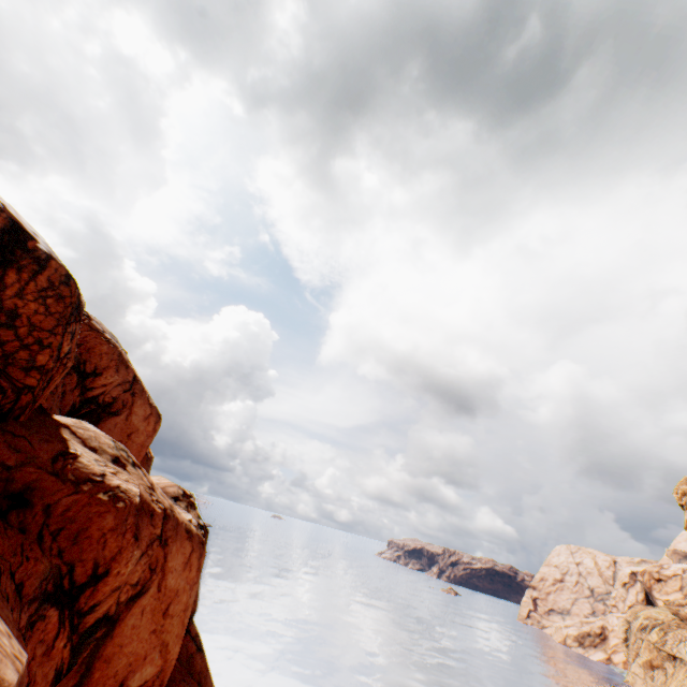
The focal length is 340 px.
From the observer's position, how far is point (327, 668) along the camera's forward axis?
42.9m

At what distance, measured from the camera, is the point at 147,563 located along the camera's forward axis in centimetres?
1512

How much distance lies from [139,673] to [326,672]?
36577 millimetres

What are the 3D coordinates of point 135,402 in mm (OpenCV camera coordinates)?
(-18065, 5088, 29875)

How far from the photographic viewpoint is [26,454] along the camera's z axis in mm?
11352

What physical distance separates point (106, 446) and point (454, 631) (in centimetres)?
9359

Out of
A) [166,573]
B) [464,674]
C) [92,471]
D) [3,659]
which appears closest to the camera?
[3,659]

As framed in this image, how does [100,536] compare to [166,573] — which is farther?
[166,573]

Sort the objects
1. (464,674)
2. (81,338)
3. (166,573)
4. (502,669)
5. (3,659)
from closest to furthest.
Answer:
(3,659)
(166,573)
(81,338)
(464,674)
(502,669)

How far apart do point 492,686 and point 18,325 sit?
240 ft

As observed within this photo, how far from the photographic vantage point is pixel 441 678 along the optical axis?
4900cm

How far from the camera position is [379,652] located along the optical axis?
2088 inches

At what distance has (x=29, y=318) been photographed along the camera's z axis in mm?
12000

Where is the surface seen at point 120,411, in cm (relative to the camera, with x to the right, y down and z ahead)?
(-1838, 562, 2834)

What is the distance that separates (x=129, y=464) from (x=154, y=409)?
17.4m

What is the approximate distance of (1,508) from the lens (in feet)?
33.3

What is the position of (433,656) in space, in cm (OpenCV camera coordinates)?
(1502, 5244, 5756)

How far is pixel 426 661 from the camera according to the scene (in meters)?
54.2

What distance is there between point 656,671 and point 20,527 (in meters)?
115

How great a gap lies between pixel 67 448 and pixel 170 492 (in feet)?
73.1

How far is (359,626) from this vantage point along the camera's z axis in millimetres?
63375

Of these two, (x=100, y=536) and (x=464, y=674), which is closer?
(x=100, y=536)
